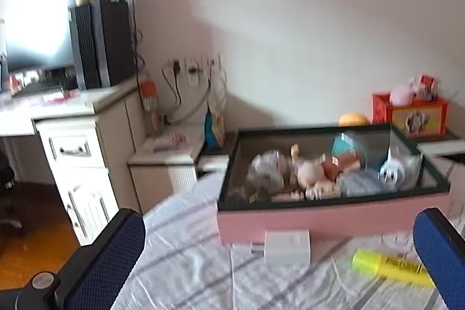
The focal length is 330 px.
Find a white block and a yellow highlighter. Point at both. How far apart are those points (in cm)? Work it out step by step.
White block: at (282, 247), depth: about 32.9 cm
Yellow highlighter: at (376, 263), depth: about 29.9 cm
Difference in the image plane: about 9.7 cm
Depth difference = 32.9 - 29.9 = 3.0 cm
Total distance = sqrt(difference in the image plane^2 + depth difference^2) = sqrt(9.7^2 + 3.0^2) = 10.2 cm
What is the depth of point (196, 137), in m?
1.41
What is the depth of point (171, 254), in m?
0.34
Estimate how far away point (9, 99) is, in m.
1.27
